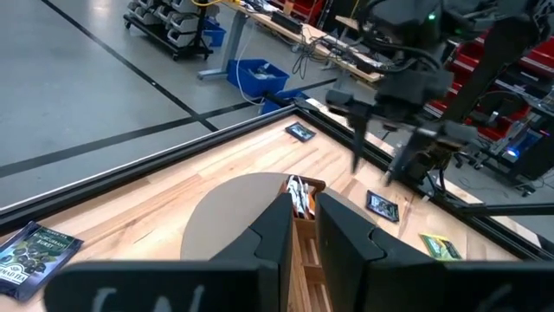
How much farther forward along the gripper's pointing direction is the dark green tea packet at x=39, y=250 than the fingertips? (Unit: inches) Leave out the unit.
6.2

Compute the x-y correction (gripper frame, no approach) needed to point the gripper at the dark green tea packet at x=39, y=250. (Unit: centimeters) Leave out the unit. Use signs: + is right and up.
(-27.7, -14.5)

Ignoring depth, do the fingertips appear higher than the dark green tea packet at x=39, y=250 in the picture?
yes

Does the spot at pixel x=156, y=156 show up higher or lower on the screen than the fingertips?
higher

